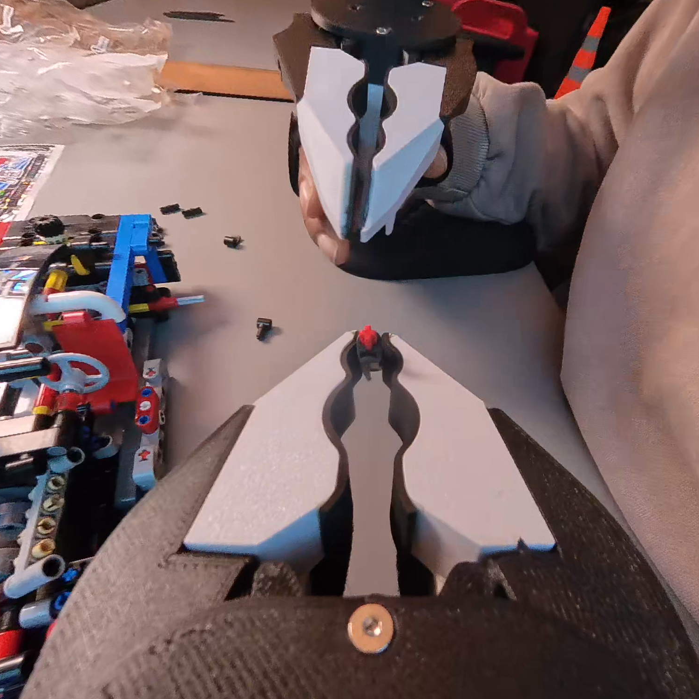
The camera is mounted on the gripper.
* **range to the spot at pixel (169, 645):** 4.7cm
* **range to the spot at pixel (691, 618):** 14.2cm
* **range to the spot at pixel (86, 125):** 46.4cm
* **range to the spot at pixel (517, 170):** 28.0cm
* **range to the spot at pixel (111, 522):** 15.7cm
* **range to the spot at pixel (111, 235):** 23.5cm
